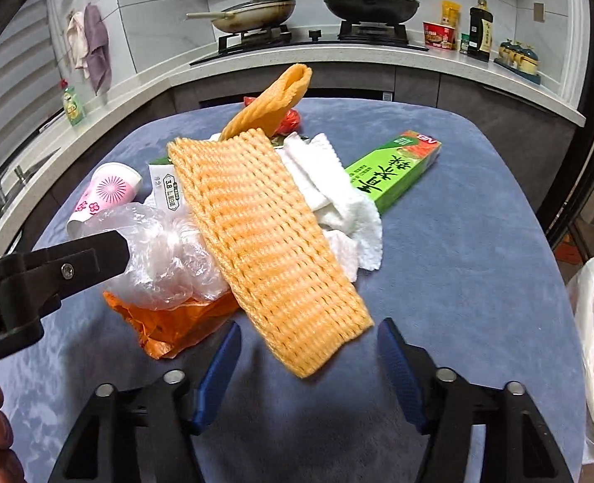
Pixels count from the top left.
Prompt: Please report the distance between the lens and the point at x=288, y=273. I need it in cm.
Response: ~12.3 centimetres

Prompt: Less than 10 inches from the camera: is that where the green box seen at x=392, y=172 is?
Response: yes

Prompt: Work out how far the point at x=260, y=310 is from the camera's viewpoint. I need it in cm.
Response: ~10.8 centimetres

